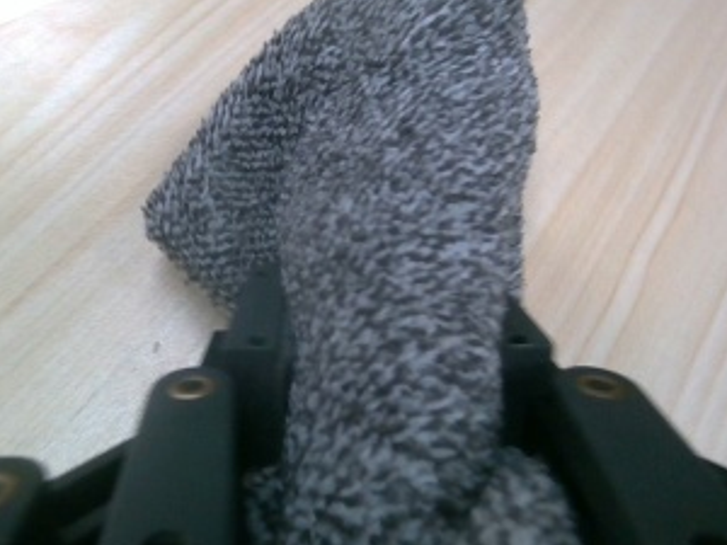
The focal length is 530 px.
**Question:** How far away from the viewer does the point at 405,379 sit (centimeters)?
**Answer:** About 6.3 centimeters.

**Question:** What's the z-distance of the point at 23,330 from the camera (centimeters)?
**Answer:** Around 10.9 centimeters.

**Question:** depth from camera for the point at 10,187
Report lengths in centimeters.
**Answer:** Roughly 12.1 centimeters from the viewpoint.

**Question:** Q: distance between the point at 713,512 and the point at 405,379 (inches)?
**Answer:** Best guess: 1.2 inches.

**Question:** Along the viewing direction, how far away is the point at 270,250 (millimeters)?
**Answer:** Roughly 97 millimeters from the viewpoint.

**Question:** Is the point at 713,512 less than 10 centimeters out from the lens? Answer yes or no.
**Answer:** yes

